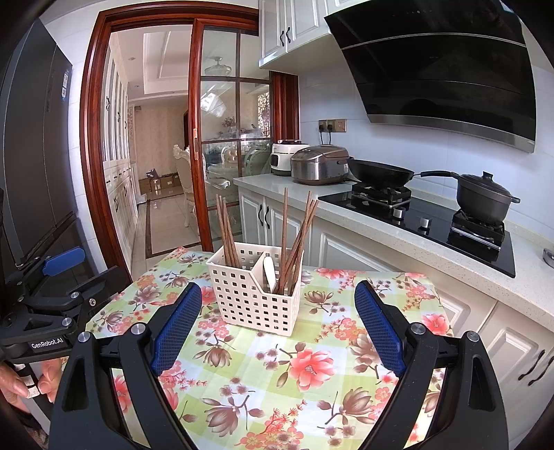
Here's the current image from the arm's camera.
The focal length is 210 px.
The real-world distance between the spot at pixel (164,136) and the white spoon seen at (269,270) is approximately 5.98 metres.
The white spoon seen at (269,270) appears at a camera distance of 0.37 metres.
The nearer to the camera, of the spot at pixel (425,257) and the spot at pixel (338,347), is the spot at pixel (338,347).
The distance from the camera to the spot at pixel (153,82) is 3.13 metres.
